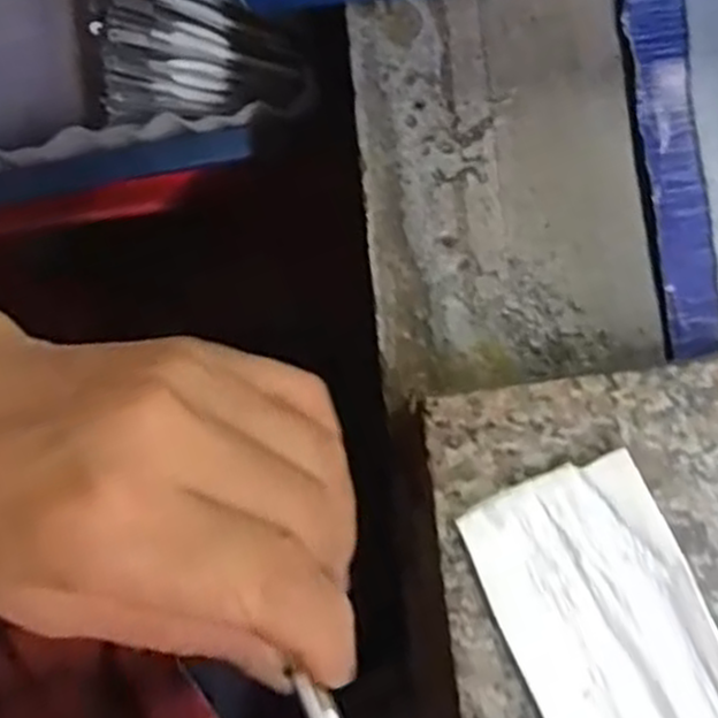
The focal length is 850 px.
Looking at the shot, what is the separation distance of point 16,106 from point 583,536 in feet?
1.294

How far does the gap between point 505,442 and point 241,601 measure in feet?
0.331

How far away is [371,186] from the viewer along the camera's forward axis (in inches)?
11.83

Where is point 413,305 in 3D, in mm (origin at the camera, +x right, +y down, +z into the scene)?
(20, -20, 301)

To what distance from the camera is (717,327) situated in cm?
29.4

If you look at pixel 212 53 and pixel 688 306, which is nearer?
pixel 688 306

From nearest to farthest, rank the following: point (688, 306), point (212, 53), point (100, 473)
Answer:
point (100, 473)
point (688, 306)
point (212, 53)

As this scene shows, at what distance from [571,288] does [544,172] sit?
0.043 meters

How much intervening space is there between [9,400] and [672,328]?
20.7 cm

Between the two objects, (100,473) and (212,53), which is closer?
(100,473)

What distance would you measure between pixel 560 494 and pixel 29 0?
412 mm

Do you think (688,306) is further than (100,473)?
Yes

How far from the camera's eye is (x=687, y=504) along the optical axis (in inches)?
10.47

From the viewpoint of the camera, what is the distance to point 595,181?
294 mm

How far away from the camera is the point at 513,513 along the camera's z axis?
263mm

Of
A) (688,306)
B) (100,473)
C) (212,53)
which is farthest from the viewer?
(212,53)

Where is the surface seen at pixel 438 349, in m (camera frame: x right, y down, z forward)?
(0.029, -0.005, 0.300)

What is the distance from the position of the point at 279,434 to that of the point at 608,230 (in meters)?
0.145

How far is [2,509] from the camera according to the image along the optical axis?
0.197 m

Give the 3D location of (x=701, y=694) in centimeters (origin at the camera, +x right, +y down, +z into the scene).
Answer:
(10.0, 9.4, 26.3)

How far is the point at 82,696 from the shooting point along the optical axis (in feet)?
1.160

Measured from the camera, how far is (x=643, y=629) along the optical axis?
0.264 metres

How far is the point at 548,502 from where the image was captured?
26.3 cm
